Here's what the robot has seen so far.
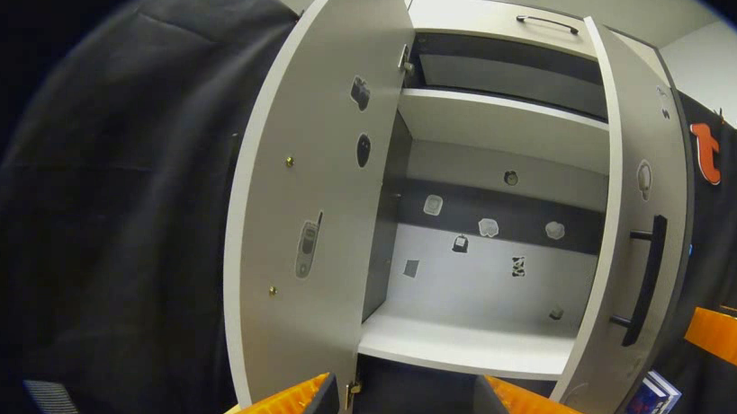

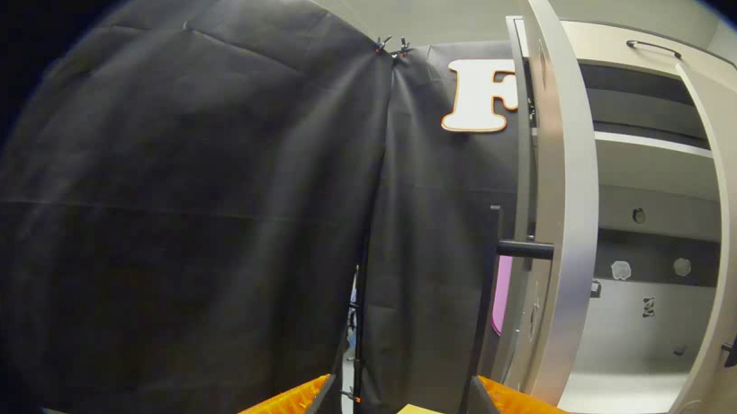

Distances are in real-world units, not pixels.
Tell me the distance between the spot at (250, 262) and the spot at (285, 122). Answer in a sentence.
The estimated distance from the spot at (285, 122) to the spot at (250, 262) is 30.8 cm.

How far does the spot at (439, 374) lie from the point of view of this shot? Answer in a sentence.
The z-distance from the camera to the spot at (439, 374) is 60.8 cm.

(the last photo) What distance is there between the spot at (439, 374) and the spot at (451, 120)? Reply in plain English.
Straight-line distance, the spot at (439, 374) to the spot at (451, 120): 78.7 cm.

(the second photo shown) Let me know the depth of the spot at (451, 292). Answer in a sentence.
The z-distance from the camera to the spot at (451, 292) is 64.9 cm.

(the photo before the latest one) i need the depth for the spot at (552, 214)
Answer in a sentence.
The range from the camera to the spot at (552, 214) is 54.5 cm.

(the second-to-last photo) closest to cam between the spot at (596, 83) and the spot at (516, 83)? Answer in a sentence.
For the spot at (596, 83) versus the spot at (516, 83), closer to the camera is the spot at (596, 83).

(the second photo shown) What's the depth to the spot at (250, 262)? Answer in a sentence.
Along the camera's viewing axis, the spot at (250, 262) is 46.4 cm out.

